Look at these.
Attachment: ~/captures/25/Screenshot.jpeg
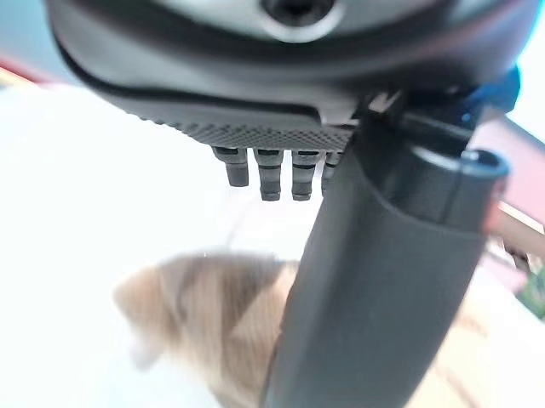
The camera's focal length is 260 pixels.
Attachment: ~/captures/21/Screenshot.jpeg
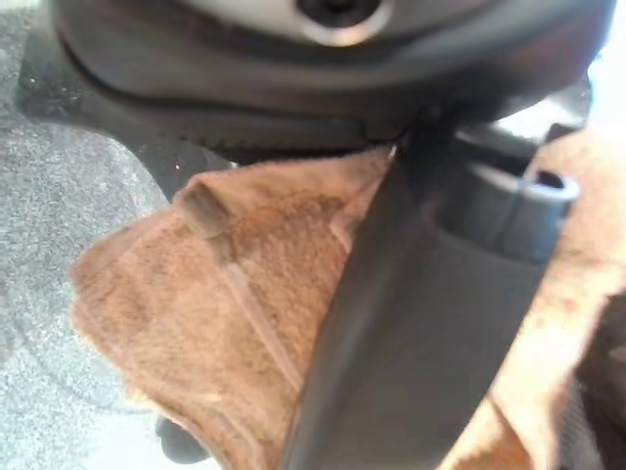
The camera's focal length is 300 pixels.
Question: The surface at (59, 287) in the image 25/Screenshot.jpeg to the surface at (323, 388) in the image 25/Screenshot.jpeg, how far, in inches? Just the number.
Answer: 6.4

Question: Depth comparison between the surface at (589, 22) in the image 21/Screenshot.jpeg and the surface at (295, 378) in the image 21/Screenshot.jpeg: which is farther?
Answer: surface at (295, 378) in the image 21/Screenshot.jpeg

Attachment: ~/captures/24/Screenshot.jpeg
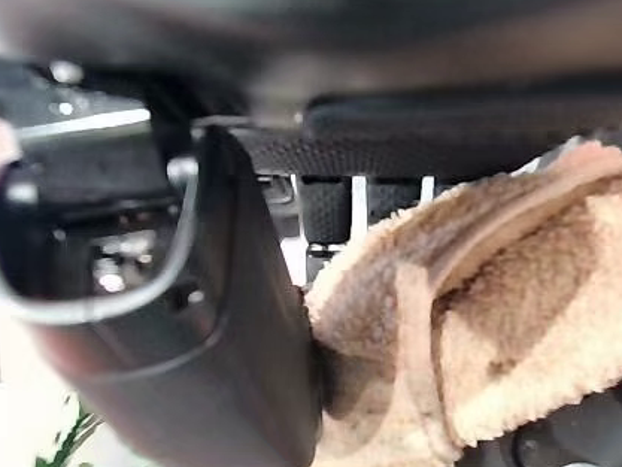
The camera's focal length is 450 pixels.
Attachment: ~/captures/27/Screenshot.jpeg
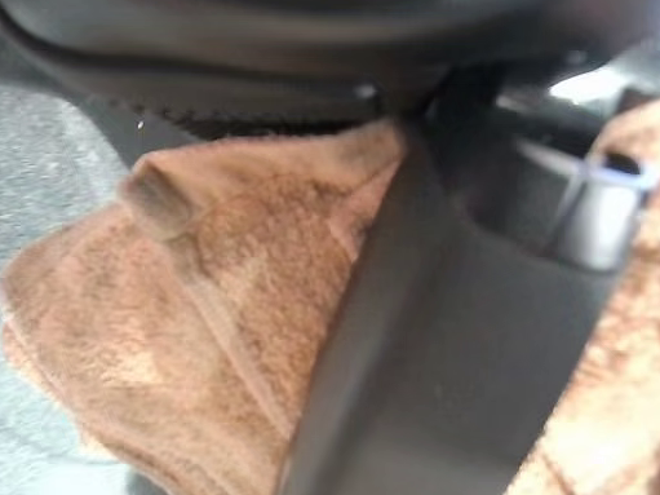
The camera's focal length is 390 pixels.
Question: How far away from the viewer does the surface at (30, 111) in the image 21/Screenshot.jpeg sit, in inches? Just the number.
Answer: 10.3

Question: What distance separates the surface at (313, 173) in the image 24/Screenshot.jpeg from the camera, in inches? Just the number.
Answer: 3.4

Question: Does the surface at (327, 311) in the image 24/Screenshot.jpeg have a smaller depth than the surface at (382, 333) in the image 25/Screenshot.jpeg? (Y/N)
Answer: N.

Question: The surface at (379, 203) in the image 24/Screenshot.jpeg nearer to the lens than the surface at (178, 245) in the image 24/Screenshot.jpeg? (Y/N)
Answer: N.

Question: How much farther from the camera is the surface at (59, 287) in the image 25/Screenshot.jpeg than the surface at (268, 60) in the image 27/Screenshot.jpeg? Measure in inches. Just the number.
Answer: 3.4

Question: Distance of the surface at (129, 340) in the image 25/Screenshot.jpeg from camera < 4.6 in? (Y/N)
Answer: N.

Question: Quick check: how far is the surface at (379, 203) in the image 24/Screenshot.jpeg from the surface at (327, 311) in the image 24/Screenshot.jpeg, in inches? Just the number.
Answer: 1.6

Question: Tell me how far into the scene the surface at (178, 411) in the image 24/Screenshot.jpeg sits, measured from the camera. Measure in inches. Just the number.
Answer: 2.5

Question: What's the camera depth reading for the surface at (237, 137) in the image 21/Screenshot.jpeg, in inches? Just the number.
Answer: 2.6

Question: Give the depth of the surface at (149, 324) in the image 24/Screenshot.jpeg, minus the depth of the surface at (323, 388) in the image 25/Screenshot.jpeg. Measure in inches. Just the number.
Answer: -0.9

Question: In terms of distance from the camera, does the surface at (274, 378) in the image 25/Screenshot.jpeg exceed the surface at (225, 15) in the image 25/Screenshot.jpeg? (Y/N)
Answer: Y.

